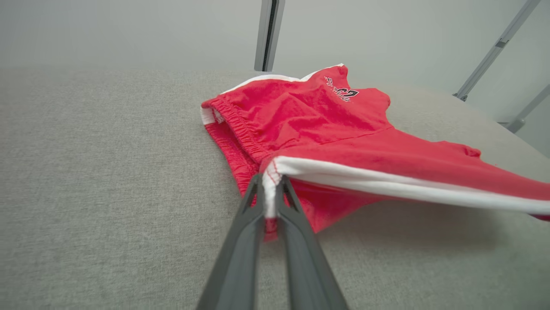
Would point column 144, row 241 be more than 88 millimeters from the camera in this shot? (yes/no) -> Yes
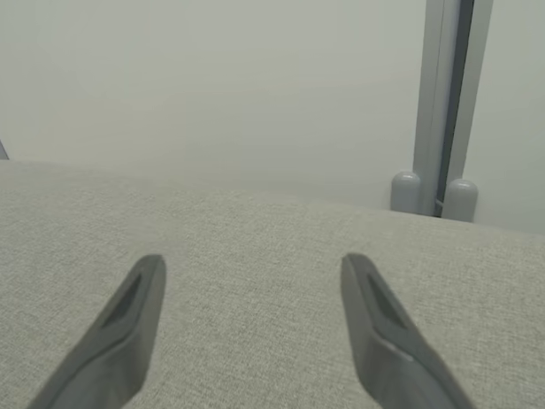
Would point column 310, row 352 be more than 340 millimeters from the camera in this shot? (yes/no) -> No
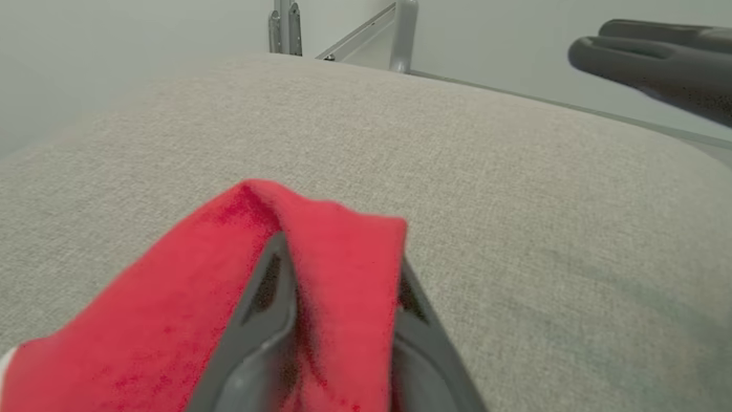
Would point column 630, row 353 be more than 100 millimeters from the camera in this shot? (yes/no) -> Yes
